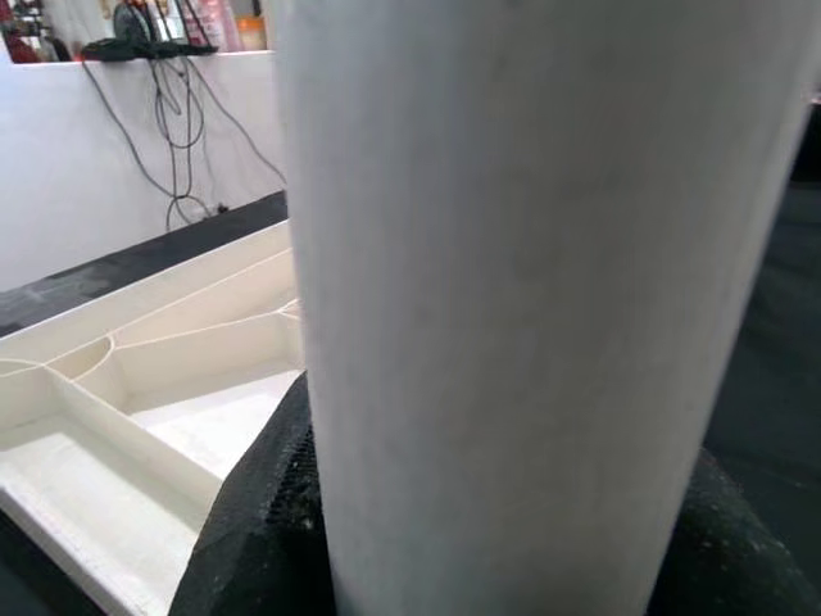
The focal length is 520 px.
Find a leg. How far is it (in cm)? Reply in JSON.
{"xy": [539, 295], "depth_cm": 4.4}
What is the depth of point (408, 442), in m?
0.052
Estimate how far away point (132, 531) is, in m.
0.202
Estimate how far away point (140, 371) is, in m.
0.288
